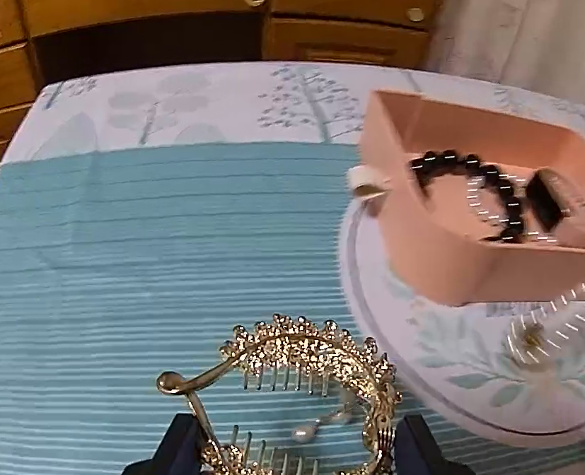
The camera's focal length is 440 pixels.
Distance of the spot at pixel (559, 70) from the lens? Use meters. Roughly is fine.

0.54 meters

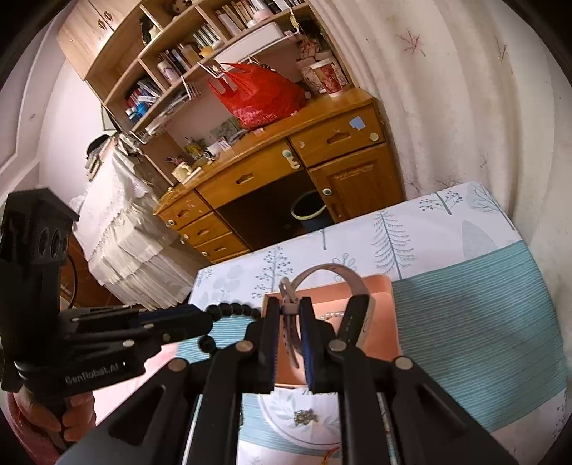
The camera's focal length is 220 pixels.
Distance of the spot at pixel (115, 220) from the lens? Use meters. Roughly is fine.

1.12 meters

